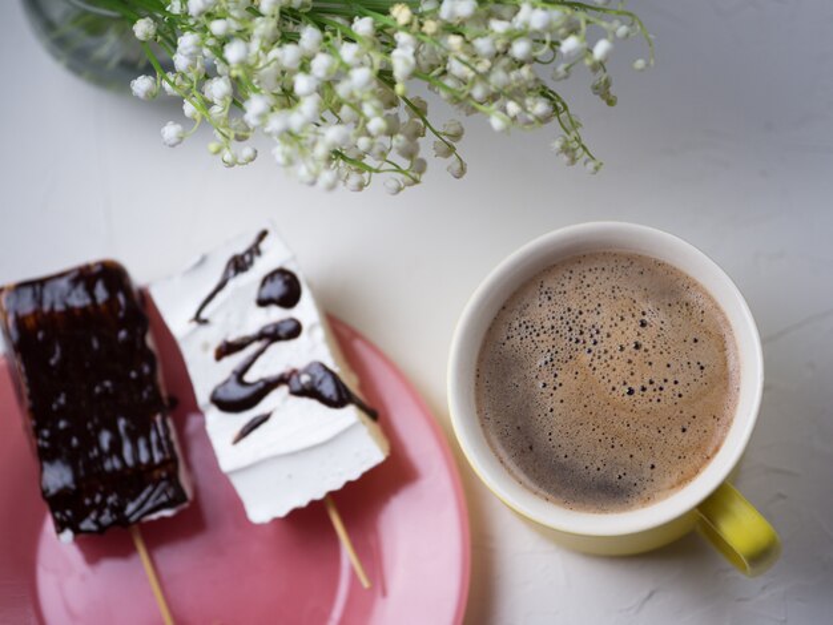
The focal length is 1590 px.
<question>Under 220mm from the camera, the yellow coffee mug at (677, 507)? True or false?</question>
<answer>False</answer>
<question>Estimate the distance between the camera and the wooden skewer stick at (346, 541).</question>
<answer>494mm</answer>
<question>What distance is the dessert on a stick at (270, 379) from the camera at?</question>
<answer>493mm</answer>
<question>the coffee foam at (608, 382) further from lens than the point at (29, 230)
True or false?</question>
<answer>False</answer>
<question>Is the cup handle at (739, 531) at less than 710mm from the camera? True or false?</question>
<answer>True</answer>
<question>So how far away from us is the point at (170, 245) in this picture?</question>
<answer>532mm</answer>
